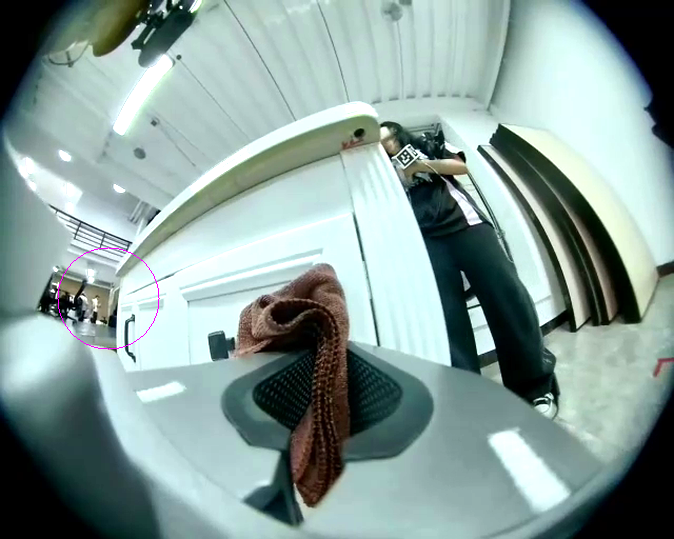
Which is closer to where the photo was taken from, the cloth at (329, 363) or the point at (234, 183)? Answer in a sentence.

The cloth at (329, 363) is nearer the lens.

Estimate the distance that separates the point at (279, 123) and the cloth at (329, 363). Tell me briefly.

About 256.2 centimetres apart.

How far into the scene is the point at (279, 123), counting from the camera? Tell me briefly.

About 161.2 centimetres.

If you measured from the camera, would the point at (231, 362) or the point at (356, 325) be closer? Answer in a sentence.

I'd say the point at (231, 362).

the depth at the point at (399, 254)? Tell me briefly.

About 12.2 centimetres from the camera.

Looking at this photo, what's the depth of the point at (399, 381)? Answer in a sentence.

That's 5.6 centimetres.

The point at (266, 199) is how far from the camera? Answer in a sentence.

The depth is 18.0 centimetres.

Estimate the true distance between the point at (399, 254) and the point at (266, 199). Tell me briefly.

Around 16.5 centimetres.

